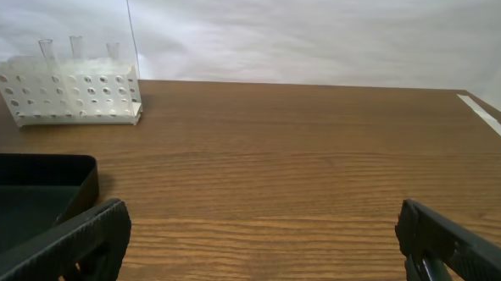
Query: Left of the end effector or right of it, where's the tray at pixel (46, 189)? Answer in a sentence.
Result: That's left.
Query: What distance along the pointing axis separates the jaws from the tray? Give it in centimetres. Tell me briefly.
Result: Approx. 14.4cm.
